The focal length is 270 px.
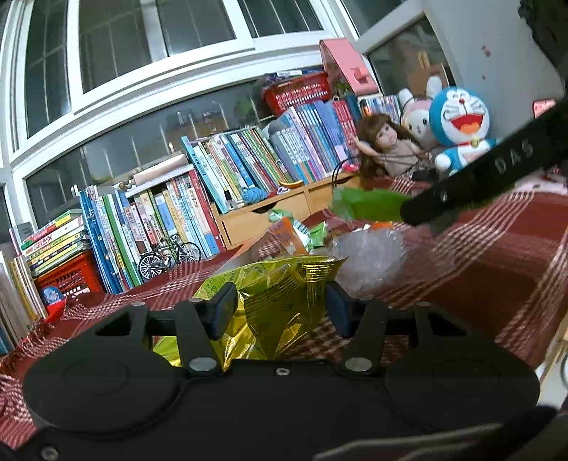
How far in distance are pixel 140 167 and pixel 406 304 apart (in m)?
0.951

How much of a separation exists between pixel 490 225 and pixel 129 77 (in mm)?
1019

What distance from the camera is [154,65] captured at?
0.696 metres

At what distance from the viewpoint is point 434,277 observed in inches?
9.68

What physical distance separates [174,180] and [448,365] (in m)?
0.710

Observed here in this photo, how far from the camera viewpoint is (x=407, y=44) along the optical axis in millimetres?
662

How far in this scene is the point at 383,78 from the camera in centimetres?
87.4

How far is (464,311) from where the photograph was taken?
0.179 meters

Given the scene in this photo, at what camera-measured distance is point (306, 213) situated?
28.75 inches

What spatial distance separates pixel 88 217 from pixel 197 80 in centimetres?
56.5

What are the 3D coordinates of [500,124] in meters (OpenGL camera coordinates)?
(0.544, 0.248, -0.457)

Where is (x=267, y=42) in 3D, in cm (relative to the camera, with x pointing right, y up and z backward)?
(-5.5, 65.6, -79.3)

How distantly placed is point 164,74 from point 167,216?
485mm

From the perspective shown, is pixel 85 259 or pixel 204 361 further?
pixel 85 259

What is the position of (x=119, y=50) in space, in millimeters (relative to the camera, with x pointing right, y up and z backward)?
(-610, 648, -691)

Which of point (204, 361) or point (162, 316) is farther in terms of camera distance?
point (162, 316)

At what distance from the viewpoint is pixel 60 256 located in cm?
51.9

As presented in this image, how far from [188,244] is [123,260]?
0.192 meters

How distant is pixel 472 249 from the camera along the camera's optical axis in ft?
0.854

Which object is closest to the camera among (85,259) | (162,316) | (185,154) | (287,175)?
(162,316)

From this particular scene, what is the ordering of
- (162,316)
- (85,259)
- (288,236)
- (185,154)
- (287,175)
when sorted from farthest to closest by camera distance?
1. (287,175)
2. (185,154)
3. (85,259)
4. (288,236)
5. (162,316)

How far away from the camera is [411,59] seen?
0.685 metres
